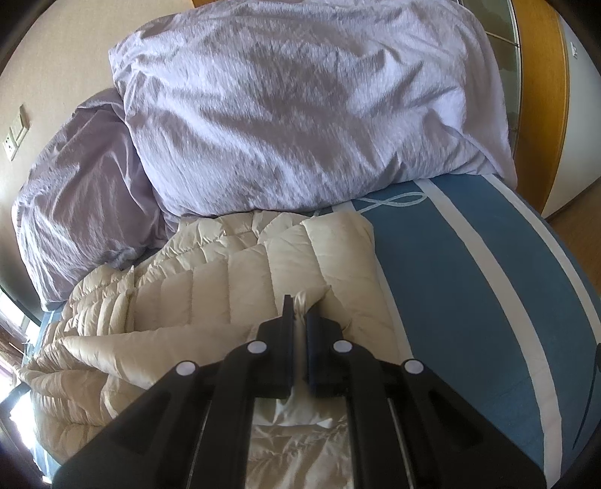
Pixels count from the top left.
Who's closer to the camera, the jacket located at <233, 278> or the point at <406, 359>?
Looks like the point at <406, 359>.
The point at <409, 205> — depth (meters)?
Roughly 0.265 m from the viewpoint.
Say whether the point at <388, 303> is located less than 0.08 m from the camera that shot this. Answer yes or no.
No
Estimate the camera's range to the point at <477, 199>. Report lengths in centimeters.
Approximately 24.0 cm.
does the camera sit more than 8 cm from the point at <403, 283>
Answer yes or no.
Yes
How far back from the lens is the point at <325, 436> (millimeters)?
I'd estimate 112 mm.
